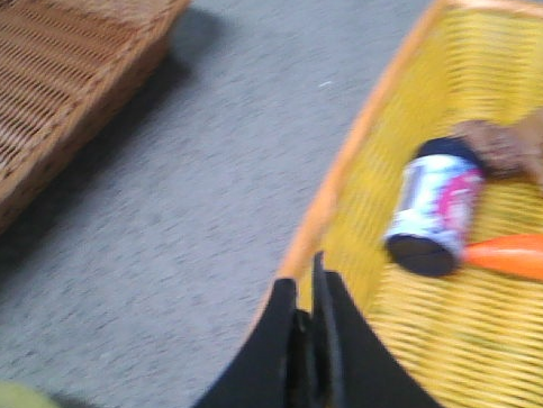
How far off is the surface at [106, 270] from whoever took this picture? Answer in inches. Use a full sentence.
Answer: Seen from the camera, the surface at [106, 270] lies at a depth of 15 in.
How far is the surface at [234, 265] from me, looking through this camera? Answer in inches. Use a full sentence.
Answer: Relative to the camera, the surface at [234, 265] sits at a depth of 15 in.
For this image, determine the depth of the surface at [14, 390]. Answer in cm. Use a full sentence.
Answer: The depth of the surface at [14, 390] is 29 cm.
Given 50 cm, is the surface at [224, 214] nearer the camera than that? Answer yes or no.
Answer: yes
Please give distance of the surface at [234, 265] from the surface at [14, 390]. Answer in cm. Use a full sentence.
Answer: Taking depth into account, the surface at [234, 265] and the surface at [14, 390] are 14 cm apart.
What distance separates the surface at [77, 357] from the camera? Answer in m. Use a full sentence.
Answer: The camera sees the surface at [77, 357] at a depth of 0.35 m.
